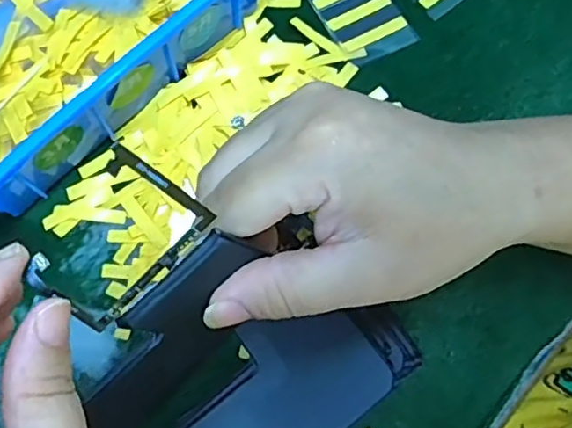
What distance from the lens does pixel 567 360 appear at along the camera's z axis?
424 millimetres

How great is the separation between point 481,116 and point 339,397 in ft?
0.575

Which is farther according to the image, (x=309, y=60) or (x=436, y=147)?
(x=309, y=60)

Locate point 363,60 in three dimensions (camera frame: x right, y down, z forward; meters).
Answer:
(0.043, -0.088, 0.344)

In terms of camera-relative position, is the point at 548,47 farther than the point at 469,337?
Yes

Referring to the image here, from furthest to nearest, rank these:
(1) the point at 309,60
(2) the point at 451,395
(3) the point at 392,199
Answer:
(1) the point at 309,60, (2) the point at 451,395, (3) the point at 392,199

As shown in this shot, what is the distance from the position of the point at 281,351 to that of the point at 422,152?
11.0cm

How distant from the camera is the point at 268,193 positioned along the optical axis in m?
0.182

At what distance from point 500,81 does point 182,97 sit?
0.177 meters

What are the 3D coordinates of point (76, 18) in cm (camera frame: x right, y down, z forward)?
(-11.6, -10.9, 32.0)

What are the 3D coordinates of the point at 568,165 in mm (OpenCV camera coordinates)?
(92, -17, 212)

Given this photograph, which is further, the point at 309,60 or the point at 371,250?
the point at 309,60

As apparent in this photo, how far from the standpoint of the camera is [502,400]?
0.304 m

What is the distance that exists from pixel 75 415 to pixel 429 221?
112mm

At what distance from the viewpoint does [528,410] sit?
0.343 m

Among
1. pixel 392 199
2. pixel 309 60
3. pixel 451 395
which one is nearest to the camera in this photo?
pixel 392 199

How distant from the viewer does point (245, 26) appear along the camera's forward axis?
34.0cm

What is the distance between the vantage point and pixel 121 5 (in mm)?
326

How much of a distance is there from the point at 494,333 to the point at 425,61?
14.7 cm

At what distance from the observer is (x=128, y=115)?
1.076 feet

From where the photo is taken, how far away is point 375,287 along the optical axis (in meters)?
0.192

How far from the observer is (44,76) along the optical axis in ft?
1.013

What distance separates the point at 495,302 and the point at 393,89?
0.120 metres
